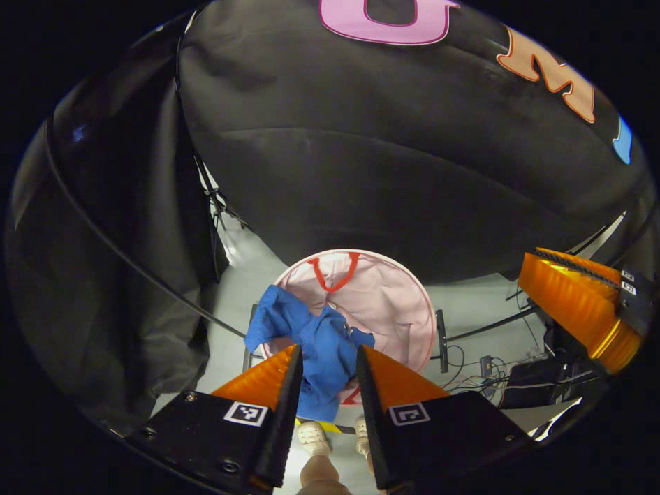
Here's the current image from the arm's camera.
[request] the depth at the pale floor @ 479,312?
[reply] approx. 69.9 cm
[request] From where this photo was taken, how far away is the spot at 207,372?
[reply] approx. 54.1 cm
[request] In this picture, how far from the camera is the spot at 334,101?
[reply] approx. 35.6 cm
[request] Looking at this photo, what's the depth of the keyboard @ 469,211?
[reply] not visible
